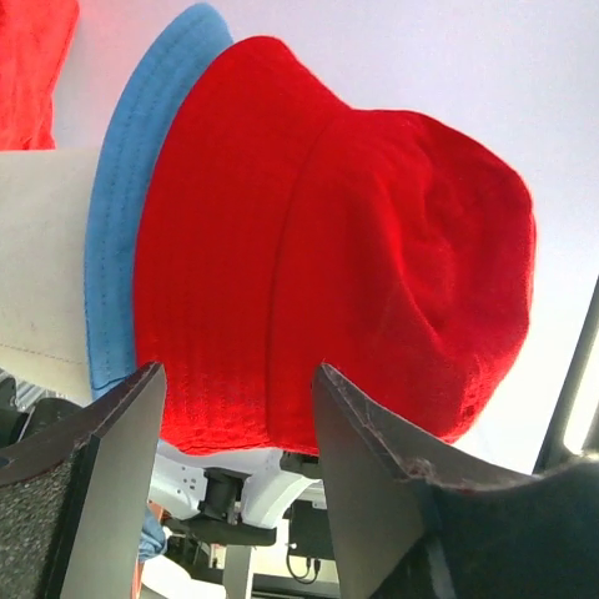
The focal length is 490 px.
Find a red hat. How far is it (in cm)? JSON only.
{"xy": [317, 230], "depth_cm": 19.2}
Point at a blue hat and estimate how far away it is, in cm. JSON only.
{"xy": [196, 38], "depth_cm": 20.1}
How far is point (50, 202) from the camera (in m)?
0.204
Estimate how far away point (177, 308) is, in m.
0.191
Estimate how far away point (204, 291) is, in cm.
19.0
